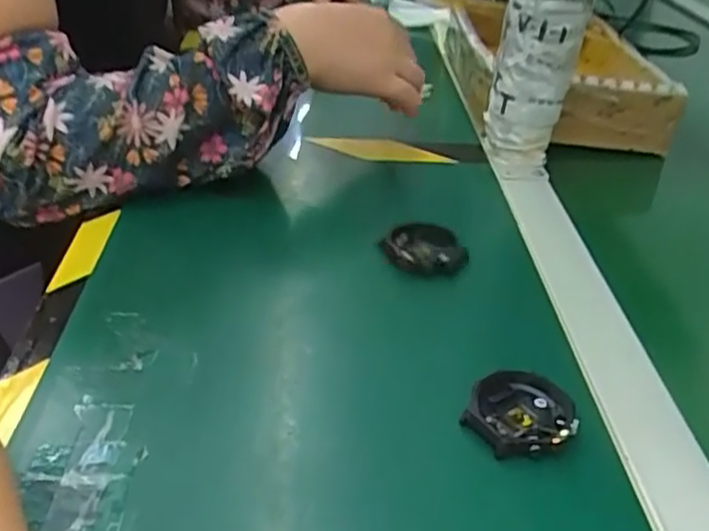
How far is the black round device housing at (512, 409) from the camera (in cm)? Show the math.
Edges: (459, 422), (579, 422)
Real size ≈ 5.9 cm
Size in pixels = 579 - 459 = 120 px
Focal length ≈ 700 px
Distance from the camera = focal length * real size / size in pixels = 700 * 5.9 / 120 = 34.4 cm
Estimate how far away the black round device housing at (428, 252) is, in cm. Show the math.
Edges: (379, 241), (468, 259)
Real size ≈ 6.0 cm
Size in pixels = sqrt((468 - 379)^2 + (259 - 241)^2) = 91 px
Distance from the camera = focal length * real size / size in pixels = 700 * 6.0 / 91 = 46.2 cm
